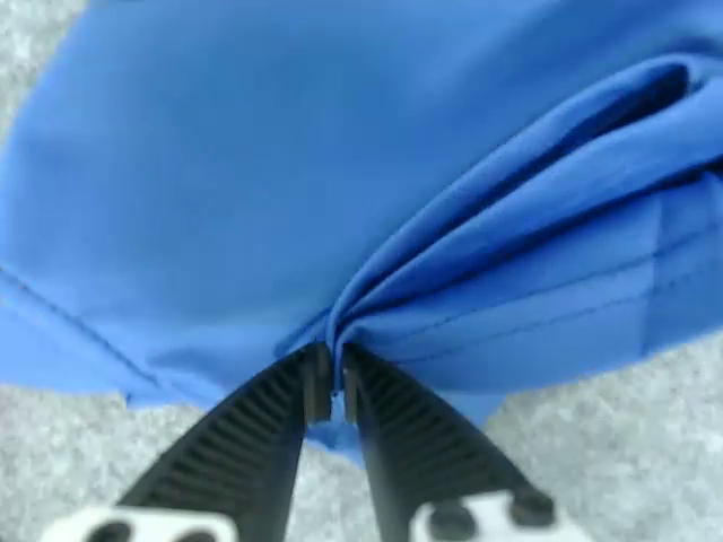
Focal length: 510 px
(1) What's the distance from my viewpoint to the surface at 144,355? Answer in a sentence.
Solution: That's 5.3 inches.
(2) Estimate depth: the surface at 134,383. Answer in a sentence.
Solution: Its depth is about 5.5 inches.
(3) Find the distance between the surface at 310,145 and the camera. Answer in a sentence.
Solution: It's about 4.8 inches away.
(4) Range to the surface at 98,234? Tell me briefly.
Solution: Looks like 5.0 inches.
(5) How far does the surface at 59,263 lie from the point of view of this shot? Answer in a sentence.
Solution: Its depth is about 5.1 inches.
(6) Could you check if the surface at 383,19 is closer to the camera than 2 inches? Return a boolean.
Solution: False
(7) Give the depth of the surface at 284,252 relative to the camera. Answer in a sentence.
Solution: The surface at 284,252 sits about 5.1 inches away.
